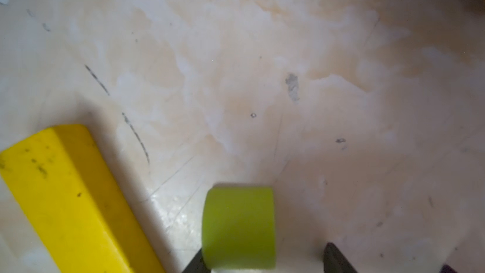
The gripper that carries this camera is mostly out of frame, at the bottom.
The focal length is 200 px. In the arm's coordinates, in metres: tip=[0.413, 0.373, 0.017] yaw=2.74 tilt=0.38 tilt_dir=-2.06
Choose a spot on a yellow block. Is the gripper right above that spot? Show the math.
Yellow block: at (53, 170)
Going straight down, the gripper lands at: (263, 261)
Error right in the picture ≈ -0.085 m
Error up in the picture ≈ 0.043 m
Picture right, in the arm's axes = (cos(yaw), sin(yaw)) = (cos(2.74), sin(2.74)) = (-0.920, 0.391)
Picture up, in the arm's axes = (-sin(yaw), cos(yaw)) = (-0.391, -0.920)
Move = error right * picture right + error up * picture up = -0.085 * (-0.920, 0.391) + 0.043 * (-0.391, -0.920) = (0.061, -0.073) m
Target = tip + move = (0.413, 0.373) + (0.061, -0.073) = (0.474, 0.300) m
Length of the move = sqrt(0.061^2 + (-0.073)^2) = 0.095 m
Lined up (within 0.02 m)? 0.095 >= 0.02, so no
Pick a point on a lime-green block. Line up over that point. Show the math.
Lime-green block: at (238, 219)
Going straight down, the gripper lands at: (263, 261)
Error right in the picture ≈ -0.011 m
Error up in the picture ≈ 0.024 m
Picture right, in the arm's axes = (cos(yaw), sin(yaw)) = (cos(2.74), sin(2.74)) = (-0.920, 0.391)
Picture up, in the arm's axes = (-sin(yaw), cos(yaw)) = (-0.391, -0.920)
Move = error right * picture right + error up * picture up = -0.011 * (-0.920, 0.391) + 0.024 * (-0.391, -0.920) = (0.001, -0.026) m
Target = tip + move = (0.413, 0.373) + (0.001, -0.026) = (0.414, 0.347) m
Length of the move = sqrt(0.001^2 + (-0.026)^2) = 0.026 m
Lined up before the move (within 0.02 m)? 0.026 >= 0.02, so no
